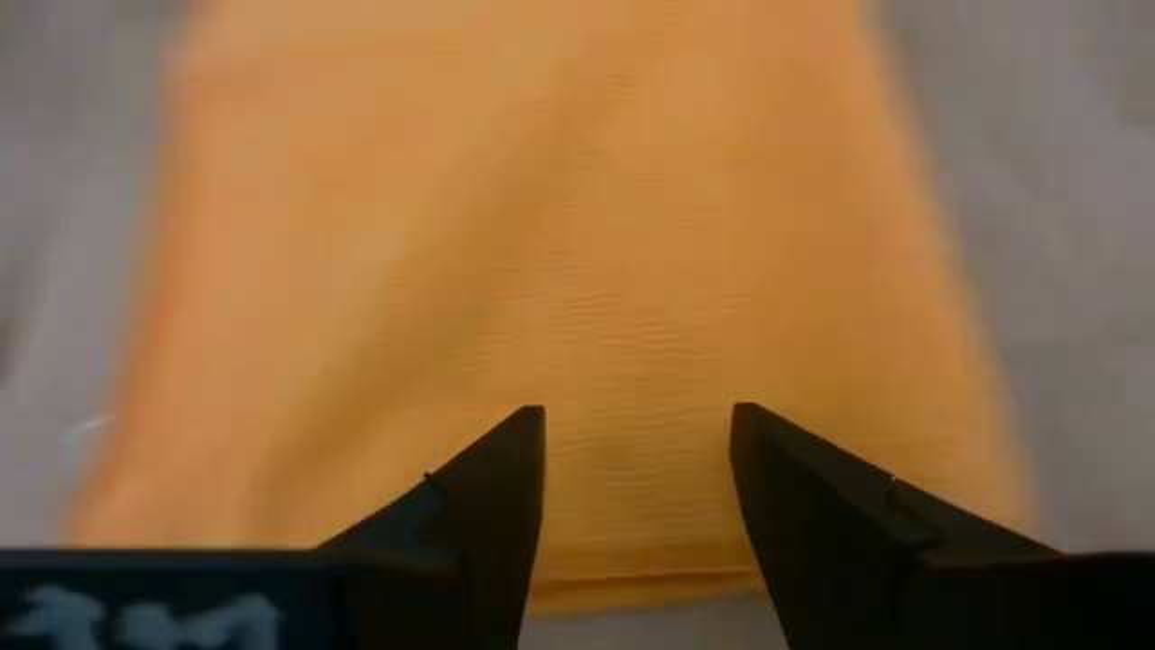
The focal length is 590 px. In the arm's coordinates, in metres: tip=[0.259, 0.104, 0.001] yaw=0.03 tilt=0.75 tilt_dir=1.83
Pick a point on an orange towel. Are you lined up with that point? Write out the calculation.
Orange towel: at (563, 204)
Where the gripper would land if lowered vertically: (644, 439)
Error right in the image ≈ -0.018 m
Error up in the image ≈ 0.059 m
Image right, in the arm's axes = (cos(yaw), sin(yaw)) = (cos(0.03), sin(0.03)) = (1.000, 0.030)
Image up, in the arm's axes = (-sin(yaw), cos(yaw)) = (-0.030, 1.000)
Move = error right · image right + error up · image up = -0.018 · (1.000, 0.030) + 0.059 · (-0.030, 1.000) = (-0.020, 0.058) m
Target = tip + move = (0.259, 0.104) + (-0.020, 0.058) = (0.239, 0.162) m
Length of the move = √((-0.020)² + 0.058²) = 0.061 m
Lined up (within 0.02 m)? 0.061 ≥ 0.02, so no
